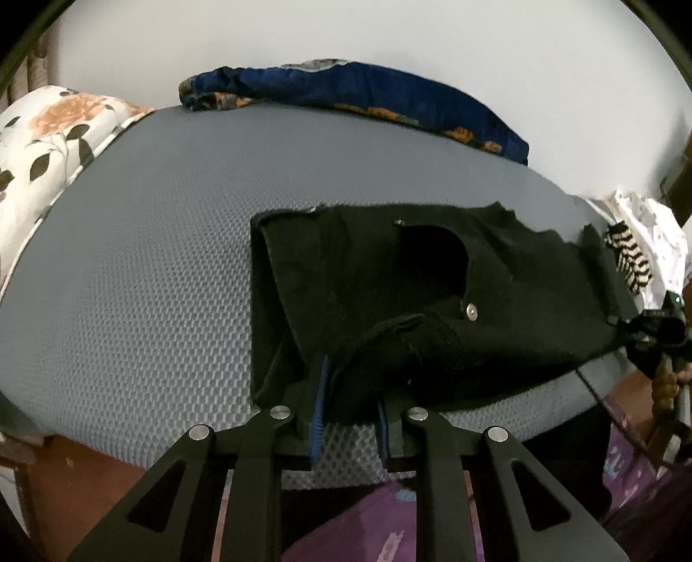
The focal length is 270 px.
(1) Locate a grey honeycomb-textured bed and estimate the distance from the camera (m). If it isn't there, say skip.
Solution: (152, 268), 0.183 m
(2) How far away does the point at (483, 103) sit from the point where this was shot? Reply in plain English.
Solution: 0.495 m.
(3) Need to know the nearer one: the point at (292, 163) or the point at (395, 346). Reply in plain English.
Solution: Should be the point at (395, 346).
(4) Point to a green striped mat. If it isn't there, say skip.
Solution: skip
